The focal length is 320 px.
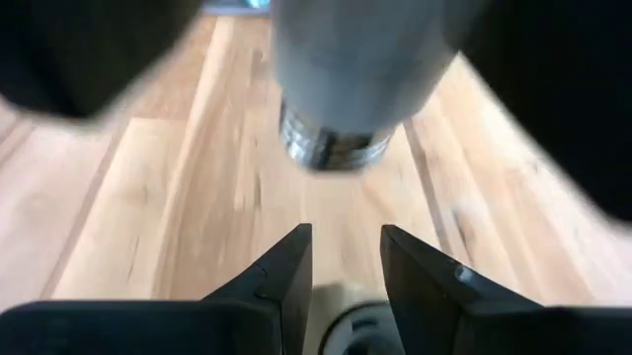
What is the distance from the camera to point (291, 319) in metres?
0.07

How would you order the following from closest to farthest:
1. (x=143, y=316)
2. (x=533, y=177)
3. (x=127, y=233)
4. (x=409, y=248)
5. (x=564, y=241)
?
(x=143, y=316), (x=409, y=248), (x=127, y=233), (x=564, y=241), (x=533, y=177)

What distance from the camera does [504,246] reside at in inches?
8.23

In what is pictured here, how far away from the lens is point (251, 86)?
28.7 centimetres

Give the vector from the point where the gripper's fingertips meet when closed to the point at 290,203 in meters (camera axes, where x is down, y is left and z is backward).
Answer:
(-0.002, 0.028, -0.105)

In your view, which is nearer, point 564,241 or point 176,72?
point 564,241

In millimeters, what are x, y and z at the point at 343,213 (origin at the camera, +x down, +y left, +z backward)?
(23, -18, -213)

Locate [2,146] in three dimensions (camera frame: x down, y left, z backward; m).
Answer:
(-0.023, 0.219, -0.220)

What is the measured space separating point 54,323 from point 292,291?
0.04m

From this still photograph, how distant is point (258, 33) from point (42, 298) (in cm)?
29.5

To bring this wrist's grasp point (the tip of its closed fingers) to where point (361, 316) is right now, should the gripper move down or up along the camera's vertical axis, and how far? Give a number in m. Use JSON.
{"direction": "down", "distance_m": 0.056}

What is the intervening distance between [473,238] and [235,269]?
15.4cm

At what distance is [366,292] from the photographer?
18.2 cm

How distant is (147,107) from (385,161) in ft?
0.64

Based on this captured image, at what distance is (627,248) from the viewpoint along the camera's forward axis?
21.6 centimetres

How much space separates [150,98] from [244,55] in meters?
0.10

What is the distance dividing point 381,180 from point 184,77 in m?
0.20

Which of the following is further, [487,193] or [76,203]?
[487,193]

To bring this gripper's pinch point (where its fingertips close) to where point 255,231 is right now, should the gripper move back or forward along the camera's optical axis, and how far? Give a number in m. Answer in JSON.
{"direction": "forward", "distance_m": 0.090}

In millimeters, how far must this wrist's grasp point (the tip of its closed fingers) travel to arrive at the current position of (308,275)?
27

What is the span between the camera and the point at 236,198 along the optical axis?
8.37 inches

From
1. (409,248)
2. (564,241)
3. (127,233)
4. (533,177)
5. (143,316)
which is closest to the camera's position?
(143,316)

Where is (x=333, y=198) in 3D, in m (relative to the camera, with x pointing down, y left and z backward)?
(0.013, -0.011, -0.220)

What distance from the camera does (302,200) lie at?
216 millimetres

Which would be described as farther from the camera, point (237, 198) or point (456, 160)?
point (456, 160)

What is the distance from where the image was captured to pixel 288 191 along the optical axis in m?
0.22

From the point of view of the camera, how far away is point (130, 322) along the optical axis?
0.03 metres
